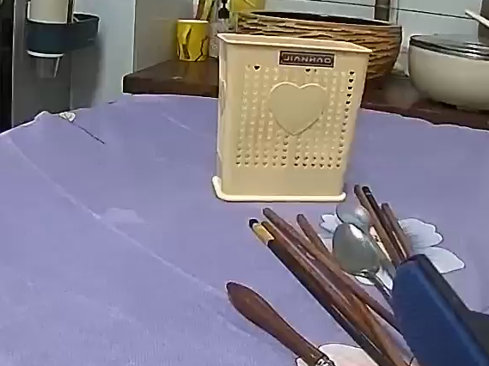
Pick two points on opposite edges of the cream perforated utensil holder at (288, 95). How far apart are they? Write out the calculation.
Real size ≈ 13.6 cm
Edge pixels: (218, 116), (355, 122)
Size in pixels = √((355 - 218)² + (122 - 116)²) = 137 px
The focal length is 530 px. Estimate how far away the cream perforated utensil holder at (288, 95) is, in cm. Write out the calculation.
Depth = focal length × real size / size in pixels = 530 × 13.6 / 137 = 52.6 cm
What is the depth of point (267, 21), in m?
1.092
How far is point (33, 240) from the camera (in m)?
0.406
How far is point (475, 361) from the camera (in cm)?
6.9
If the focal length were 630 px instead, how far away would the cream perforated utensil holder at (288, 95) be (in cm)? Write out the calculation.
Depth = focal length × real size / size in pixels = 630 × 13.6 / 137 = 62.5 cm
